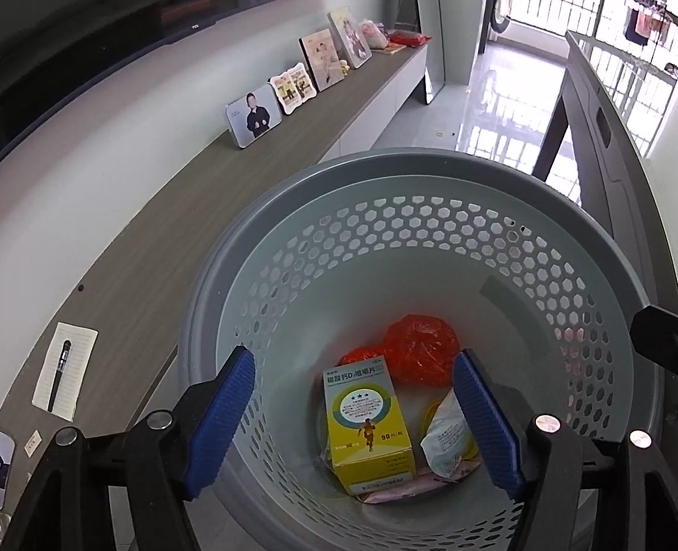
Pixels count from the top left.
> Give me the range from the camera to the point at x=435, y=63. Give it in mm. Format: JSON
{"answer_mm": 1736}
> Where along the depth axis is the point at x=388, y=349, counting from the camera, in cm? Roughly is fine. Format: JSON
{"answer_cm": 35}
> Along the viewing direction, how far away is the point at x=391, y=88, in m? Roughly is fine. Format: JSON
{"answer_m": 1.12}
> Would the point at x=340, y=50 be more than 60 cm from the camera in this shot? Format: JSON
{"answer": true}
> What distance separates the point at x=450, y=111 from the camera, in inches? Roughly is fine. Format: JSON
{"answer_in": 68}
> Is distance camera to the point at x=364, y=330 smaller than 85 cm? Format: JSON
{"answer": true}
